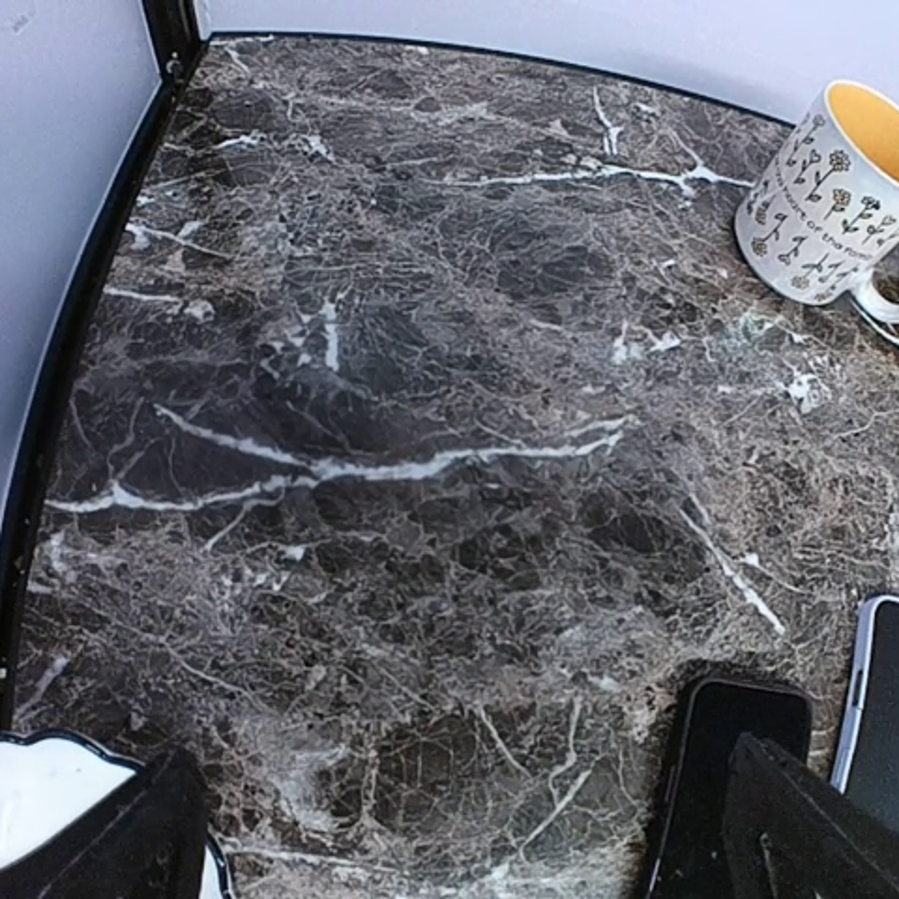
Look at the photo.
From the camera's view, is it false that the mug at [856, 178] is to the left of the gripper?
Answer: yes
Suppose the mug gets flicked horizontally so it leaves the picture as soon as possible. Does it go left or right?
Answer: right
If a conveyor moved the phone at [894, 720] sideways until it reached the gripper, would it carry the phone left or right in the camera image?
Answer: left
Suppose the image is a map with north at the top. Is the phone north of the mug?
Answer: no
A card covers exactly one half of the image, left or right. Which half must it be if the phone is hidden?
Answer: right
